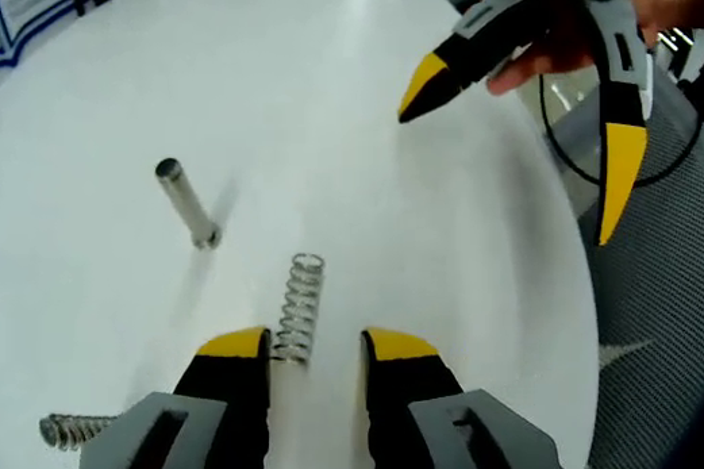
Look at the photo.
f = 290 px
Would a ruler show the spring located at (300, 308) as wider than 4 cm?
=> no
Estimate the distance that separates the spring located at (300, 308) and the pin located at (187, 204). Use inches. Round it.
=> ~3 in
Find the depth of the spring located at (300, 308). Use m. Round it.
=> ~0.13 m
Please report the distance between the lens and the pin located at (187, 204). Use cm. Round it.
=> ~12 cm
